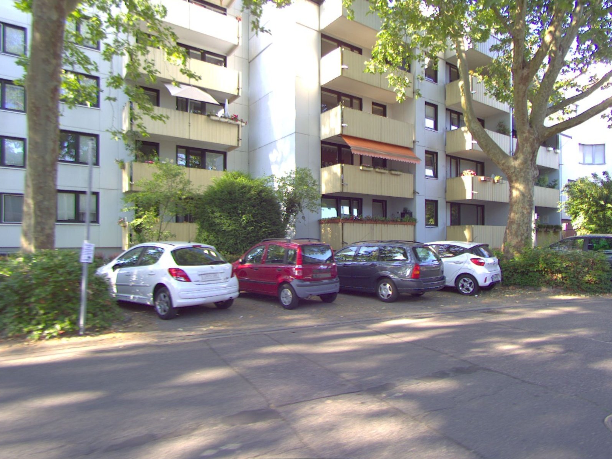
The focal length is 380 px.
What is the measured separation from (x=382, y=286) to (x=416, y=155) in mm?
13178

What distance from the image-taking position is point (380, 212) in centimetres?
2268

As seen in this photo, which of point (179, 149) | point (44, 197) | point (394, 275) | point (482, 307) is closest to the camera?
point (44, 197)

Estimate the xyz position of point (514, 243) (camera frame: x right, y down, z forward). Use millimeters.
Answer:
(7149, 465, 12949)

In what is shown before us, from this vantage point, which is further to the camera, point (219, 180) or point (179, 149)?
point (179, 149)

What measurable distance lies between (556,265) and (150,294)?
38.4ft

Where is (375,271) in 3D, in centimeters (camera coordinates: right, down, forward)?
(182, 106, 988)

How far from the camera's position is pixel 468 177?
21588 mm

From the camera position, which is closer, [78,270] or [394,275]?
[78,270]

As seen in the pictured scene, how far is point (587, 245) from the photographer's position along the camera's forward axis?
12.0 m

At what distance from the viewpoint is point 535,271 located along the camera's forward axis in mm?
11970

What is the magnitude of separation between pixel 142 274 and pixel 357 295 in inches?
209

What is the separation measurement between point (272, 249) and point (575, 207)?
21.5m

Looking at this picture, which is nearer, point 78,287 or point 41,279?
point 41,279

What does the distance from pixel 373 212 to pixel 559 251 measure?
352 inches

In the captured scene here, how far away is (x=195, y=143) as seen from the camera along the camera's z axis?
21336 mm

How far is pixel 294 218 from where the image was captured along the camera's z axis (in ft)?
61.9

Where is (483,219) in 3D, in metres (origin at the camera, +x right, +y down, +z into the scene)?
(11.92, -0.65, 25.36)

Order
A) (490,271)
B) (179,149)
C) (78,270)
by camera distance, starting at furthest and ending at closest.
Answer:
(179,149) → (490,271) → (78,270)

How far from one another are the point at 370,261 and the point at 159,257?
527 centimetres

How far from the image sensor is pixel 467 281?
10.8 metres

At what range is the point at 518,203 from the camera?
12934mm

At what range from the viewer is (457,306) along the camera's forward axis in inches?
343
